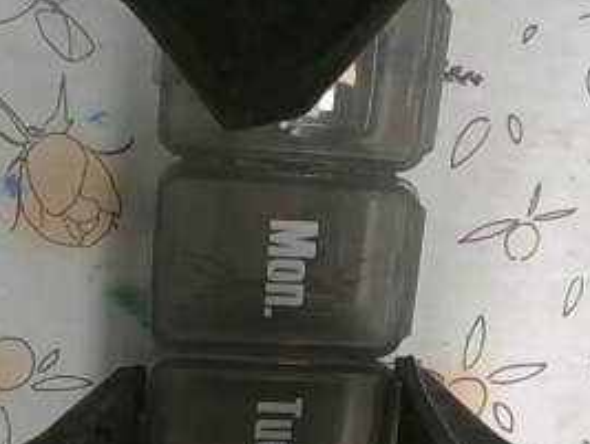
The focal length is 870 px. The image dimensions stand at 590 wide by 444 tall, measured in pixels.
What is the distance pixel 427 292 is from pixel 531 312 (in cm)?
2.0

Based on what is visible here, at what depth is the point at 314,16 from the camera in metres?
0.096

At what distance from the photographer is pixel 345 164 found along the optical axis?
0.127 m

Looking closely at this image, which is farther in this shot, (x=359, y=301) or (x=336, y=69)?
(x=359, y=301)

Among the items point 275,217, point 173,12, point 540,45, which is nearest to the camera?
point 173,12

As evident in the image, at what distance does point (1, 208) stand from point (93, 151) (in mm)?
18

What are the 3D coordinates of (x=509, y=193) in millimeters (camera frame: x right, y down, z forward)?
(37, -5, 153)

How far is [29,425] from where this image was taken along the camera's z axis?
150 mm

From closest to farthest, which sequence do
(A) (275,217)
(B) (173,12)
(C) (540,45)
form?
(B) (173,12), (A) (275,217), (C) (540,45)

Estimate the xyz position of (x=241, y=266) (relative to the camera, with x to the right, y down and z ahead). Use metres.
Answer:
(-0.008, 0.006, 0.126)

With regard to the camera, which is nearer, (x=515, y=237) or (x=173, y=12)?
(x=173, y=12)

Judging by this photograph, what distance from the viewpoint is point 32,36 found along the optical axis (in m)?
0.137

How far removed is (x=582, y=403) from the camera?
16.4 centimetres

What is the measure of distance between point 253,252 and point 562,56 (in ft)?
0.214

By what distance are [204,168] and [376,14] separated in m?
0.038

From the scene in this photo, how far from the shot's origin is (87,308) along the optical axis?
0.147 meters

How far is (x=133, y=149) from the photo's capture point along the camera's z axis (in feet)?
0.468

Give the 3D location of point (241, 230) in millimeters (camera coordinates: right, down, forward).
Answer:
(-8, 1, 125)

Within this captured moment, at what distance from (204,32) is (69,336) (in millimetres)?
71

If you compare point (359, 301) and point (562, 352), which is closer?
point (359, 301)

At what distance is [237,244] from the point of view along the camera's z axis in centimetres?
12.5

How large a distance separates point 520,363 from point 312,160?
0.207ft

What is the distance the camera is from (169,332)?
5.00 inches
